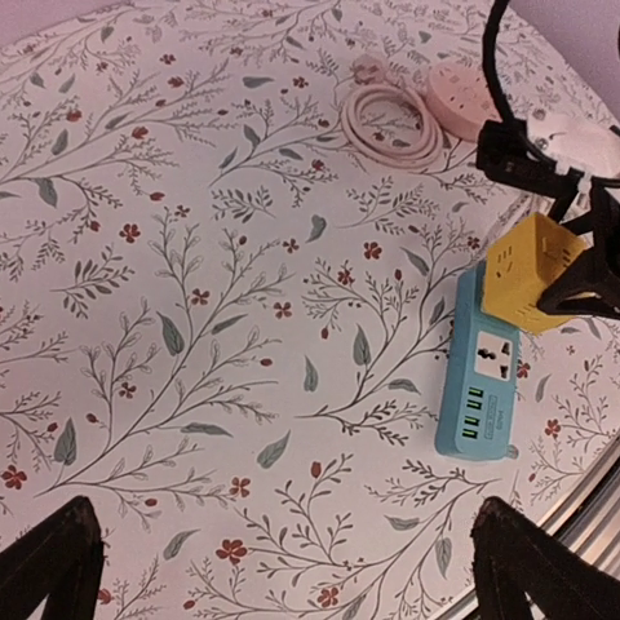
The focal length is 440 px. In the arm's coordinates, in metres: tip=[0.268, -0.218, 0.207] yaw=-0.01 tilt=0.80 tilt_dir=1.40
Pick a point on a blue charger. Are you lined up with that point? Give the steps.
Blue charger: at (479, 384)
Where the gripper would land if it went straight down: (238, 483)
Gap right in the picture ~ 0.171 m
Gap up in the picture ~ 0.065 m
Picture right, in the arm's axes = (cos(yaw), sin(yaw)) = (cos(-0.01), sin(-0.01)) = (1.000, -0.010)
Picture up, in the arm's axes = (-sin(yaw), cos(yaw)) = (0.010, 1.000)
Move = gap right * picture right + gap up * picture up = 0.171 * (1.000, -0.010) + 0.065 * (0.010, 1.000) = (0.172, 0.063) m
Target = tip + move = (0.268, -0.218) + (0.172, 0.063) = (0.440, -0.155) m
Distance to move = sqrt(0.172**2 + 0.063**2) = 0.183 m
Lined up (within 0.02 m)? 0.183 >= 0.02, so no
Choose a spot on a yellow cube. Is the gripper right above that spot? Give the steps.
Yellow cube: at (537, 251)
Where the gripper would land if it went straight down: (238, 483)
Gap right in the picture ~ 0.183 m
Gap up in the picture ~ 0.138 m
Picture right, in the arm's axes = (cos(yaw), sin(yaw)) = (cos(-0.01), sin(-0.01)) = (1.000, -0.010)
Picture up, in the arm's axes = (-sin(yaw), cos(yaw)) = (0.010, 1.000)
Move = gap right * picture right + gap up * picture up = 0.183 * (1.000, -0.010) + 0.138 * (0.010, 1.000) = (0.184, 0.136) m
Target = tip + move = (0.268, -0.218) + (0.184, 0.136) = (0.452, -0.082) m
Distance to move = sqrt(0.184**2 + 0.136**2) = 0.229 m
Lined up (within 0.02 m)? 0.229 >= 0.02, so no
